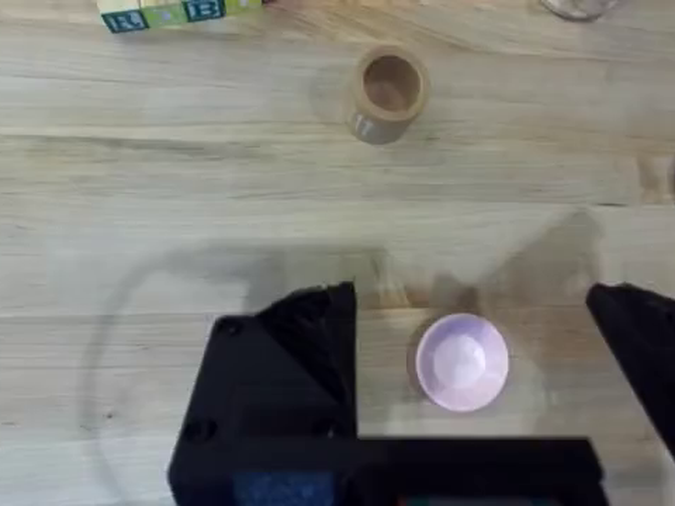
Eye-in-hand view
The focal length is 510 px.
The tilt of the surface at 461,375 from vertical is 88°.
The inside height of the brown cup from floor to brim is 44 mm.
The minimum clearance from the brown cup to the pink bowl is 150 mm.
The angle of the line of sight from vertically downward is 9°.
